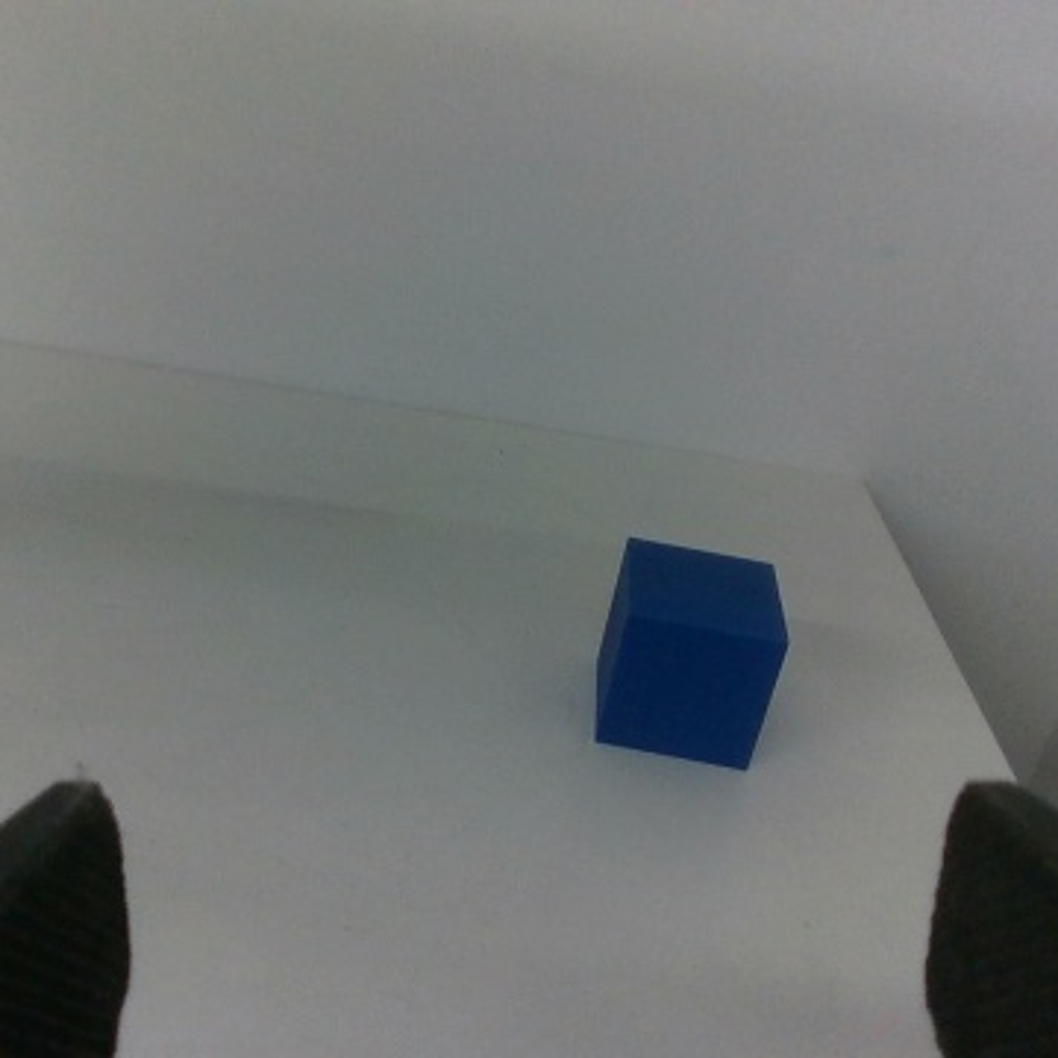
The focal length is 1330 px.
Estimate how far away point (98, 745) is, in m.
0.390
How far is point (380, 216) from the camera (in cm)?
60.5
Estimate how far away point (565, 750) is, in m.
0.429
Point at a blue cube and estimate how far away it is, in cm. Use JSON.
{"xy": [689, 653], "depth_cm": 39.8}
